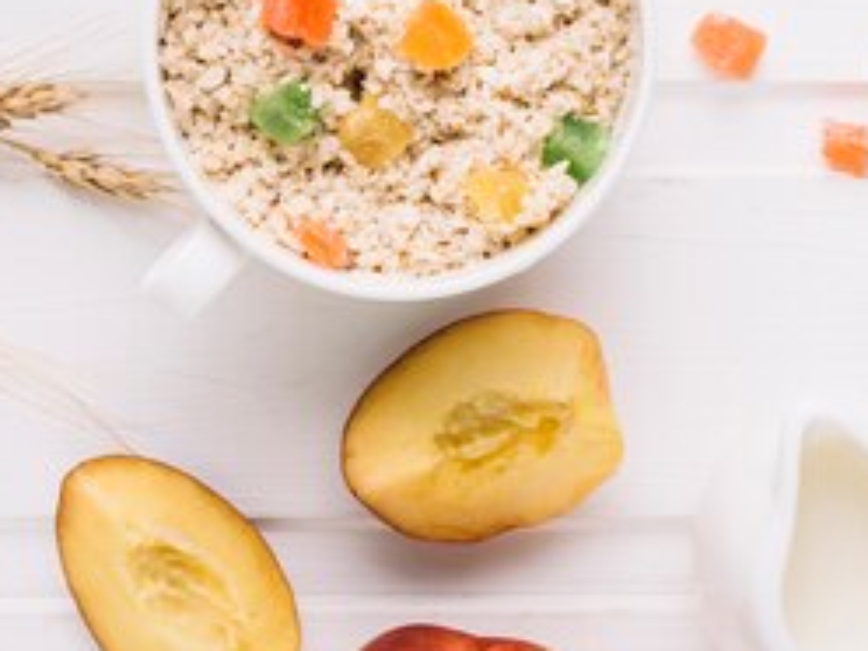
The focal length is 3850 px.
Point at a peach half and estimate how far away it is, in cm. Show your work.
Pixel: (484, 428)
Edges: (348, 481), (607, 379)
Size in the image = √((607 − 348)² + (481 − 379)²) = 278 px
Actual size ≈ 6.5 cm
Distance from the camera = focal length × actual size ÷ size in the image = 3850 × 6.5 ÷ 278 = 90.0 cm
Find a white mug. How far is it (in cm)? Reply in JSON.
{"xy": [243, 239], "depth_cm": 87.3}
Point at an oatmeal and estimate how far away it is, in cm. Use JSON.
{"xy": [400, 40], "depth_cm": 89.3}
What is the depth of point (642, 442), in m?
0.933
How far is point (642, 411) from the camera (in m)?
0.934
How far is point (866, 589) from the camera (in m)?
0.887
